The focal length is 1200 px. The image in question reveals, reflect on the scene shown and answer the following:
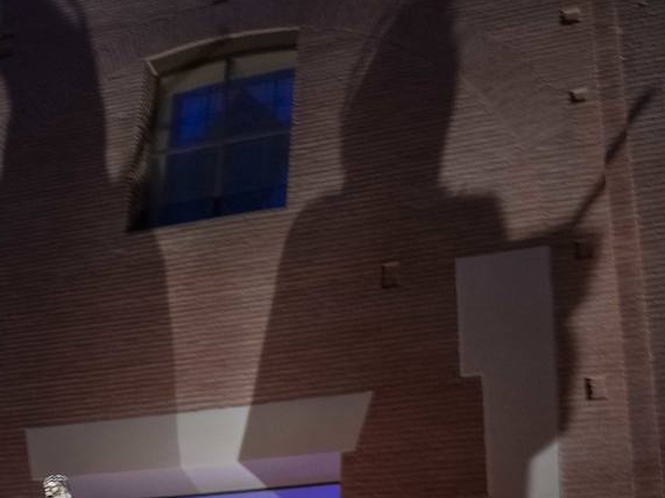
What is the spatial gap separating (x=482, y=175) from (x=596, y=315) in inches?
62.7

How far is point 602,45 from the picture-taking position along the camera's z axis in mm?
9568

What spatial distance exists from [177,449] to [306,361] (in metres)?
1.20

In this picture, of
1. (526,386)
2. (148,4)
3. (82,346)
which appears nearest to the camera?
(526,386)

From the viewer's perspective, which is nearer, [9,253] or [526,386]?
[526,386]

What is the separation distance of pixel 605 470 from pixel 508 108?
10.5ft

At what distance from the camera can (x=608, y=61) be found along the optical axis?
9.44 metres

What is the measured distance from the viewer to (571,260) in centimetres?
875

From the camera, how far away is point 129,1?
11933 mm

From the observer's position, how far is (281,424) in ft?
28.9

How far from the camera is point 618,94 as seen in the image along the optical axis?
30.1 feet

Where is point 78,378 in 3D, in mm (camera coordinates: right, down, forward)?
(-2081, 1060, 9714)

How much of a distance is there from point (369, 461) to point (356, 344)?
3.11 ft

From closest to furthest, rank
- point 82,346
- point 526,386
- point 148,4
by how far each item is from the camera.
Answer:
point 526,386 < point 82,346 < point 148,4

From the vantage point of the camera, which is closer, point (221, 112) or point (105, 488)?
point (105, 488)

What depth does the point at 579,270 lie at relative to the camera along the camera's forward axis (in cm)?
867

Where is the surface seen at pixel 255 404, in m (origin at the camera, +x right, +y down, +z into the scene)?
(-0.58, 1.17, 8.99)

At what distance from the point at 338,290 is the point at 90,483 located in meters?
2.47

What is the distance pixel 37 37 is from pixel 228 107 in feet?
7.51

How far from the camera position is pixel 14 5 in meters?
12.5

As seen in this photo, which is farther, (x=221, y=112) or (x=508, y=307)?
(x=221, y=112)

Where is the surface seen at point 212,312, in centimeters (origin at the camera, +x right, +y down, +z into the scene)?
(-96, 51, 954)

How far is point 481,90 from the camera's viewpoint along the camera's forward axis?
9.90 meters
